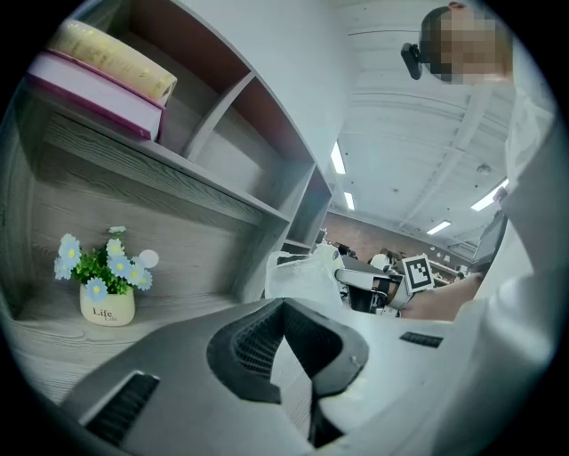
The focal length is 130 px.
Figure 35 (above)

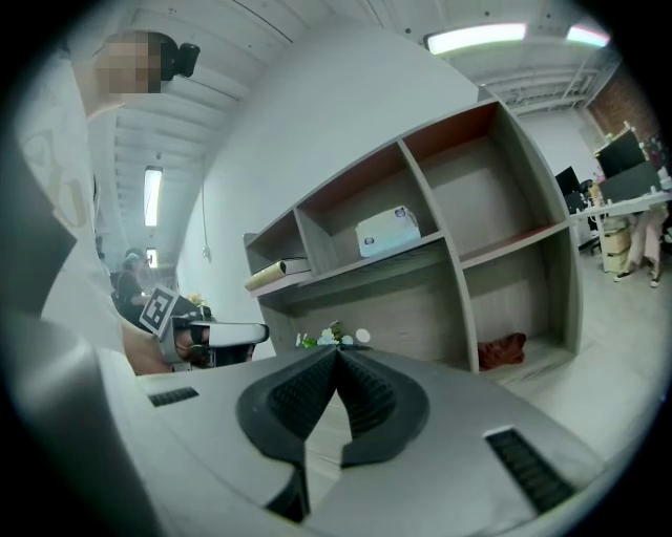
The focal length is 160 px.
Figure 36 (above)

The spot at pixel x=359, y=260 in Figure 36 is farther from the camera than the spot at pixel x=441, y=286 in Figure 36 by 11.7 centimeters.
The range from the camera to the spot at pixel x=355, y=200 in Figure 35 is 420.1 centimeters.
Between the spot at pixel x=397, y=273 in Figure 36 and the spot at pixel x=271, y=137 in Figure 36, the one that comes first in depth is the spot at pixel x=397, y=273 in Figure 36.
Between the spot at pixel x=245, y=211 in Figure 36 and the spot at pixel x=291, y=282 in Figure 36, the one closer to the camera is the spot at pixel x=291, y=282 in Figure 36.
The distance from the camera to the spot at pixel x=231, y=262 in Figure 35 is 44.8 centimeters.
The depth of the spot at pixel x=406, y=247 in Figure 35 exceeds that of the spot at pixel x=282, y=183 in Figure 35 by 344.9 centimeters.
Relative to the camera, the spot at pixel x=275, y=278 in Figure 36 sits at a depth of 44.6 centimeters.
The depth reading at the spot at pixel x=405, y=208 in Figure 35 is 309.1 centimeters.
